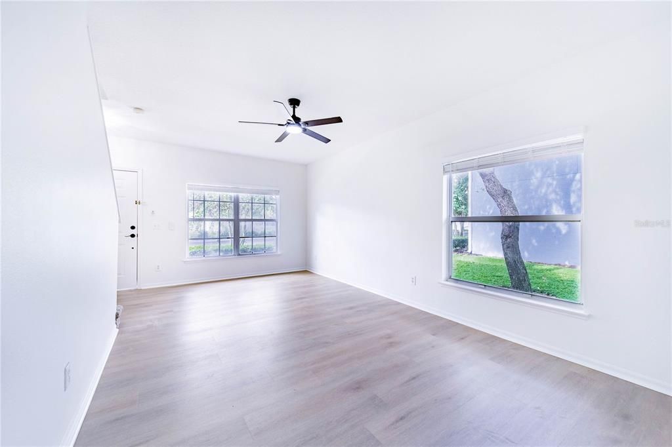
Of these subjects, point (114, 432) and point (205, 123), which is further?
point (205, 123)

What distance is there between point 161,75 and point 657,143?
4078 mm

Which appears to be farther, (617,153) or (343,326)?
(343,326)

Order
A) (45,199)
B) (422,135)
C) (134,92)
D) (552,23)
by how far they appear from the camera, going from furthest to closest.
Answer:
(422,135) → (134,92) → (552,23) → (45,199)

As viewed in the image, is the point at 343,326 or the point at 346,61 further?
the point at 343,326

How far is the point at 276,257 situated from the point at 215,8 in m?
4.85

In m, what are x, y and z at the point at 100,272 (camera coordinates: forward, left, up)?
(2.18, 1.88, -0.40)

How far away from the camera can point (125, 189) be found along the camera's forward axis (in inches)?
181

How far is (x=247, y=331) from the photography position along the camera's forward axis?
2877 millimetres

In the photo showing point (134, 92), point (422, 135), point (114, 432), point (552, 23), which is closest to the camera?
point (114, 432)

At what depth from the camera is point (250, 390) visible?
1903 mm

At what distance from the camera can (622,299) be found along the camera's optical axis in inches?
81.8

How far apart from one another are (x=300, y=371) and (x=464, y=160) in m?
2.77

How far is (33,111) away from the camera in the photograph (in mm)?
1027

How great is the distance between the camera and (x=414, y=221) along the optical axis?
3.73 metres

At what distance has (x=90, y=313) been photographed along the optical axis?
186 cm

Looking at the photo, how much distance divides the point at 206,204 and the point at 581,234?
556cm

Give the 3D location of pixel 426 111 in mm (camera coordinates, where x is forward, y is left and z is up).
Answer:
(3381, -1130, 1399)

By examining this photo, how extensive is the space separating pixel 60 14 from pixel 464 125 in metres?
3.33

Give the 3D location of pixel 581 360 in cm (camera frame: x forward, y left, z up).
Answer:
(226, -203, -114)

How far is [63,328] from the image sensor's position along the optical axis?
137cm

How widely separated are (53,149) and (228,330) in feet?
7.44

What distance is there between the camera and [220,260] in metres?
5.43
